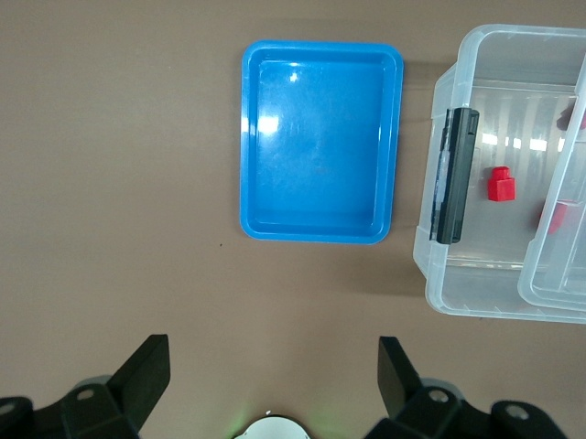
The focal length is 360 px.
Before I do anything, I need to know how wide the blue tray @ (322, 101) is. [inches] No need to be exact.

I'd say 10 in.

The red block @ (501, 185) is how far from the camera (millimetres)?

Close to 597 mm.

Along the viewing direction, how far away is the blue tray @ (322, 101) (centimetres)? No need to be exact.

I'd say 61 cm.

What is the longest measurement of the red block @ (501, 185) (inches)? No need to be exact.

I'd put the red block @ (501, 185) at 2 in.

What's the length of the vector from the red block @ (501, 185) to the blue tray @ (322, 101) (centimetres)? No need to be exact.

The distance is about 34 cm.

